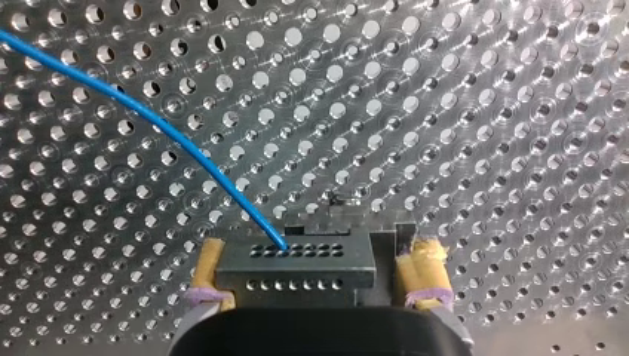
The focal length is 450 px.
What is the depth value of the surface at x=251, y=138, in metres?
0.295 m.
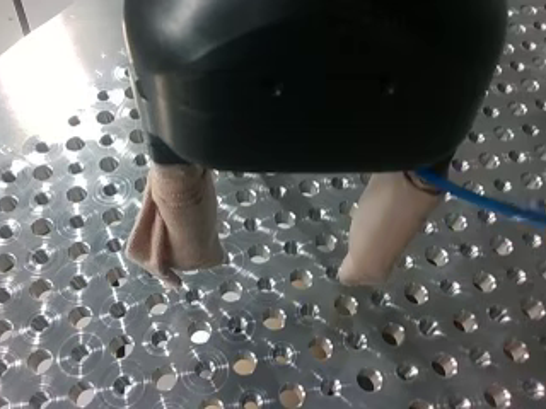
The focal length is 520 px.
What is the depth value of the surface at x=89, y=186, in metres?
0.224 m.
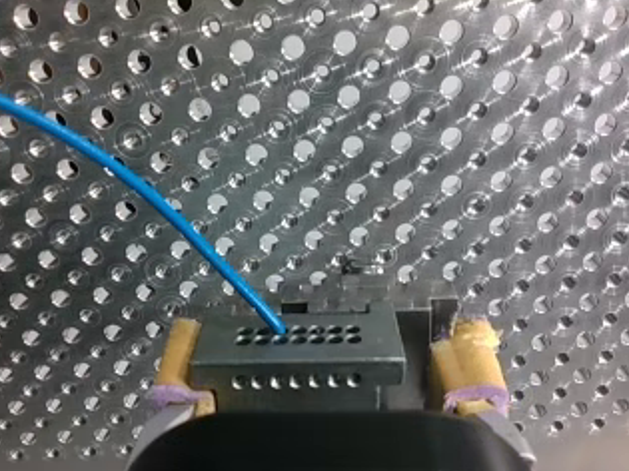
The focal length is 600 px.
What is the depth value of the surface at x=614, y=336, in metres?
0.313 m.
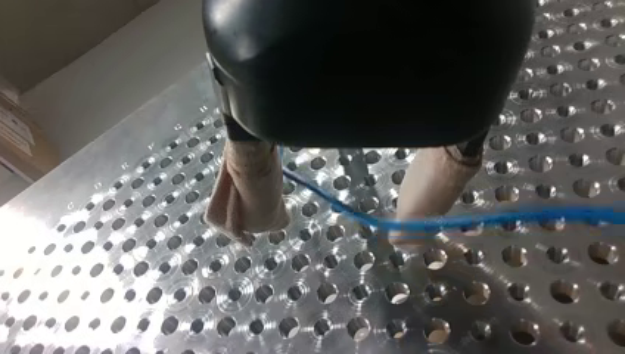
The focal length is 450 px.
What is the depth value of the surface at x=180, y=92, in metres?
0.313 m.
